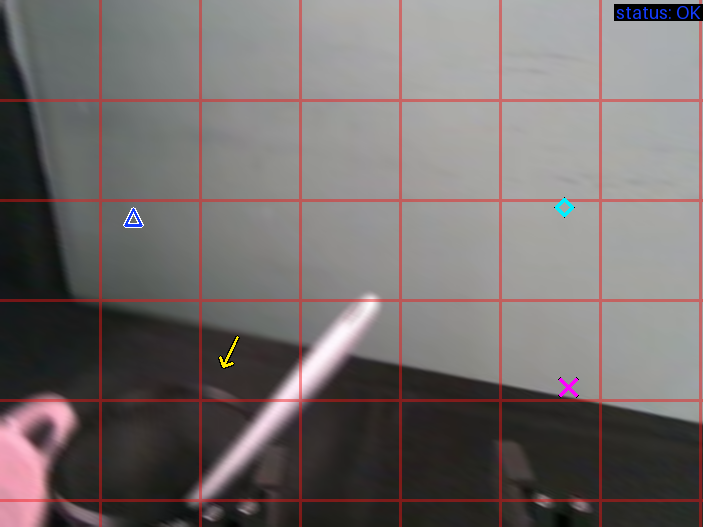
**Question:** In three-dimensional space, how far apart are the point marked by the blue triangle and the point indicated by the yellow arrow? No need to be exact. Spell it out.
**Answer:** Fifty-two centimetres.

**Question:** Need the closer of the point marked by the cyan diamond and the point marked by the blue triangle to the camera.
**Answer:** The point marked by the cyan diamond.

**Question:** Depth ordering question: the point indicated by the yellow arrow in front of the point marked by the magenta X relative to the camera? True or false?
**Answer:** True.

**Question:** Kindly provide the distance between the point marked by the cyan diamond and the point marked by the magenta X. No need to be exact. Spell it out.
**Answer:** Twenty-eight centimetres.

